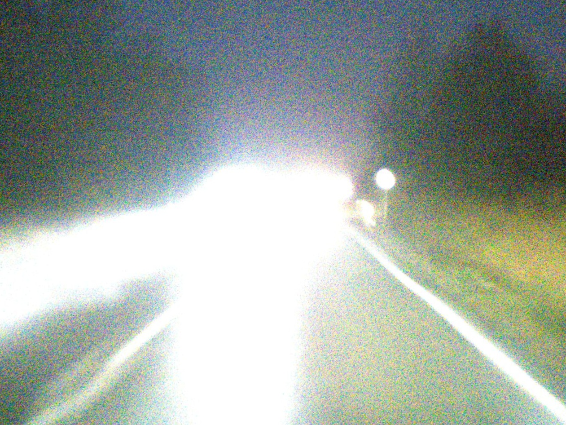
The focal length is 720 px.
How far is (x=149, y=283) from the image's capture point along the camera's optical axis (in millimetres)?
13147

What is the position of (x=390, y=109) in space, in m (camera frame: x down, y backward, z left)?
(-4.86, -35.59, -5.33)

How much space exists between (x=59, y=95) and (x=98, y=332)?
27252mm

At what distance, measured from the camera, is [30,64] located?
2956 centimetres

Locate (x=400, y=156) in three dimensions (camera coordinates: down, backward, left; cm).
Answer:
(-266, -3569, -583)

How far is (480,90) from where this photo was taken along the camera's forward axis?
39.2m

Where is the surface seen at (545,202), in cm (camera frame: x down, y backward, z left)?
(-31, -2266, -837)

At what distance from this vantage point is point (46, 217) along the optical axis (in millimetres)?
27362

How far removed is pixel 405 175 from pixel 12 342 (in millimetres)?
29394

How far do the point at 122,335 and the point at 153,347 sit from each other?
2.03 ft

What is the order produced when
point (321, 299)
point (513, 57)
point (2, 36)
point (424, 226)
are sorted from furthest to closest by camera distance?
point (513, 57)
point (424, 226)
point (2, 36)
point (321, 299)

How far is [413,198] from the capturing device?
1403 inches

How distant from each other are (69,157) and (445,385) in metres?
29.7

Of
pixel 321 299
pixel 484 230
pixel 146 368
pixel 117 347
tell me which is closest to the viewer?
pixel 146 368

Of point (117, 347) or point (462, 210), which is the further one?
point (462, 210)

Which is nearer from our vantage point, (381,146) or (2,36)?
(2,36)

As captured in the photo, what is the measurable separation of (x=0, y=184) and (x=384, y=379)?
2296 centimetres

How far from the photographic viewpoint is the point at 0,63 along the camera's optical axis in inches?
1141

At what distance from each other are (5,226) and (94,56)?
761 inches

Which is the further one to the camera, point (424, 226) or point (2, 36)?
point (424, 226)

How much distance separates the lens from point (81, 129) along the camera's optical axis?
36.3 metres

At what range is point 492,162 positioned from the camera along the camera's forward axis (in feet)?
95.9

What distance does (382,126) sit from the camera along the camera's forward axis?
35.7 metres
